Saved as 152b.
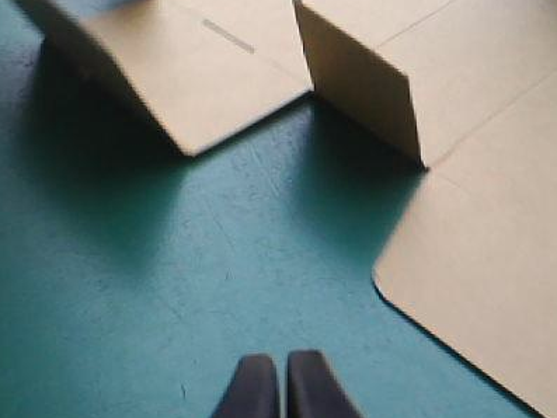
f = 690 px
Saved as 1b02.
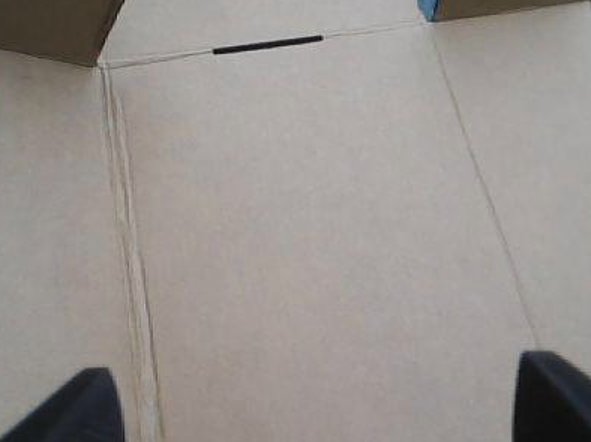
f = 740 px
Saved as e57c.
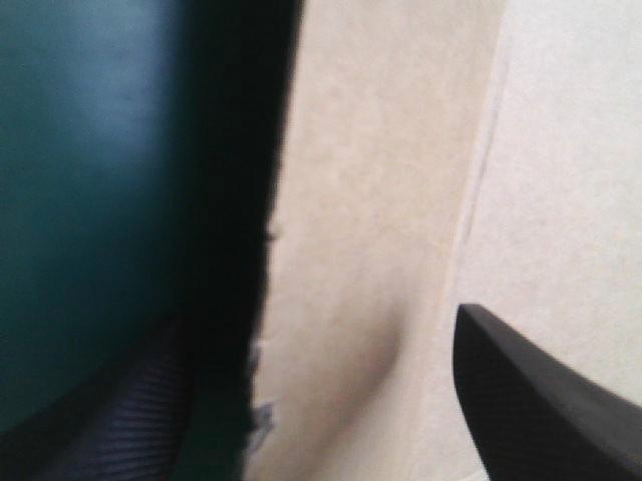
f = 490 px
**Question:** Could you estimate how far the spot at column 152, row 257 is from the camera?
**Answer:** 5.0 inches.

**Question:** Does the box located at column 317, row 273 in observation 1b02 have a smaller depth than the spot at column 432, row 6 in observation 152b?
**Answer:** Yes.

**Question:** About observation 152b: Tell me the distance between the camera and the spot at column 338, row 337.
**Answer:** 13.2 inches.

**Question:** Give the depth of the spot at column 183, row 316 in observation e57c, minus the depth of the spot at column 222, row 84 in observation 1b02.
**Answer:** -11.0 inches.

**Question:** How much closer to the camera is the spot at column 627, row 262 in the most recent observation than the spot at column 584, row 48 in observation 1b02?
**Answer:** 7.2 inches.

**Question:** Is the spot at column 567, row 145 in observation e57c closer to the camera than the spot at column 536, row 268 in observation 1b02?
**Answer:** Yes.

